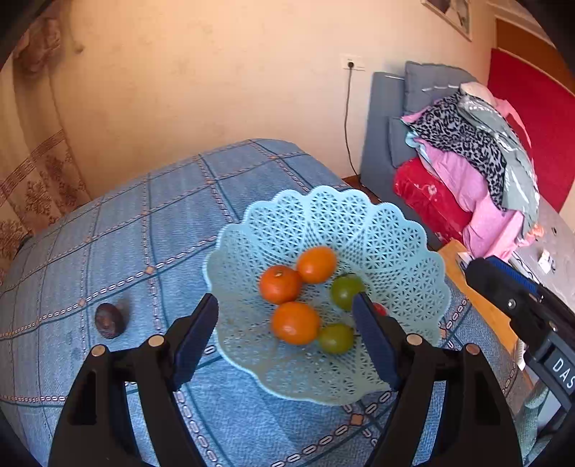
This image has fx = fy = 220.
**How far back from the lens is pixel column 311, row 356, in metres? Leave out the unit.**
0.169

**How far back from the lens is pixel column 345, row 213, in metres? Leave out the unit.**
0.251

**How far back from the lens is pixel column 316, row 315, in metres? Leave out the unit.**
0.174

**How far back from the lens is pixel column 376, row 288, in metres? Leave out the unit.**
0.217

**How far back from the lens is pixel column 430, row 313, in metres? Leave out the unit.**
0.151

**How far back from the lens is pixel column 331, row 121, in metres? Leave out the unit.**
1.189

